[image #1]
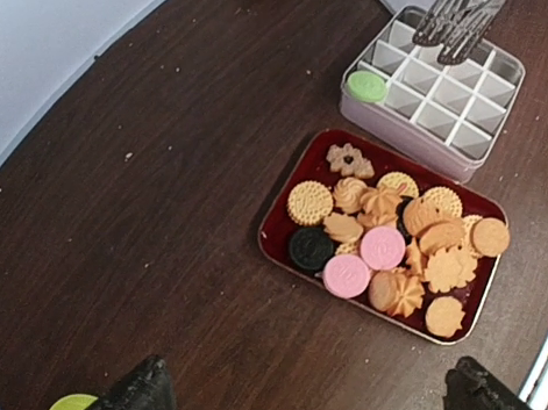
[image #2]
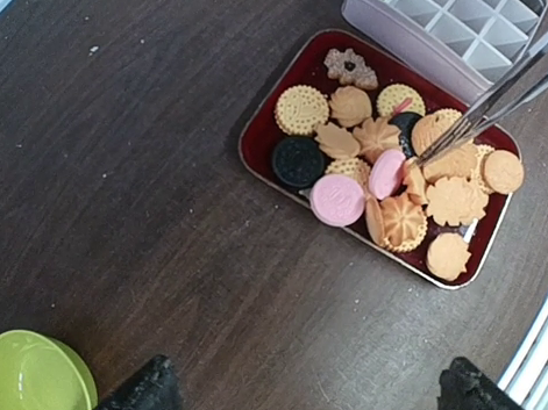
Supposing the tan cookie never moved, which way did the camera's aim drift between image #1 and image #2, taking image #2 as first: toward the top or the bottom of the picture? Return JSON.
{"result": "the top"}
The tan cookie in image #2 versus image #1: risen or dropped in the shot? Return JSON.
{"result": "risen"}
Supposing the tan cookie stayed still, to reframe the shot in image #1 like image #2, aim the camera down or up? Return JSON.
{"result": "down"}
